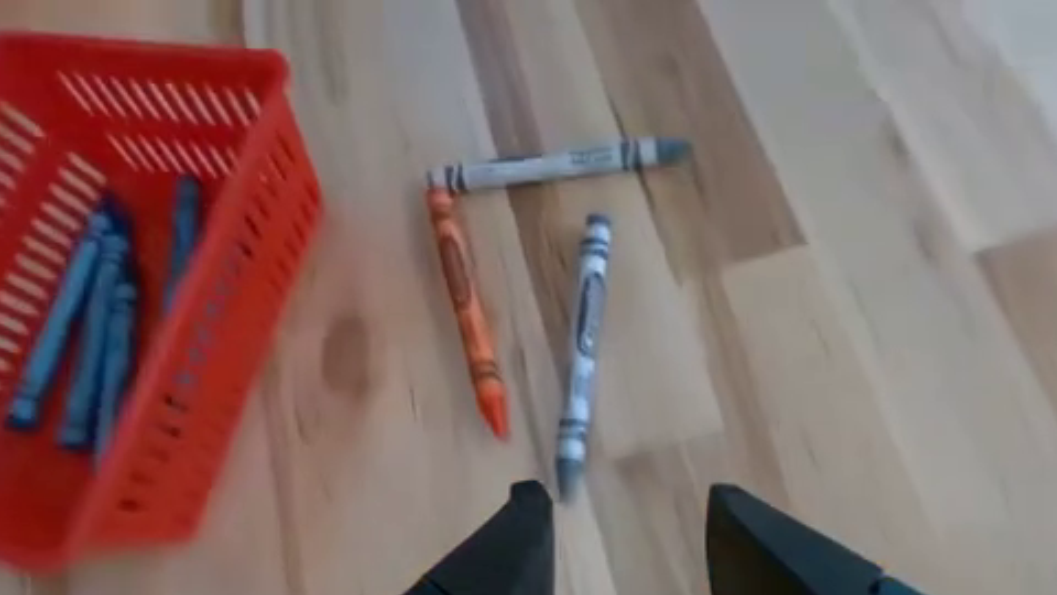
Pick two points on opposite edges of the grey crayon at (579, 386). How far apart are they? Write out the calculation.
Real span ~ 9.2 cm
Edges: (566, 501), (599, 217)
Apparent span = sqrt((599 - 566)**2 + (501 - 217)**2) = 286 px
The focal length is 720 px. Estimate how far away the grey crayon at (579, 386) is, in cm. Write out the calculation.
Depth = focal length * real span / apparent span = 720 * 9.2 / 286 = 23.2 cm
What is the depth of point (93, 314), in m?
0.242
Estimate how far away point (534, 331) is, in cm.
22.9
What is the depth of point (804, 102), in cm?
24.5
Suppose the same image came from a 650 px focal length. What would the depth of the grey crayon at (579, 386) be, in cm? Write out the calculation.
Depth = focal length * real span / apparent span = 650 * 9.2 / 286 = 20.9 cm
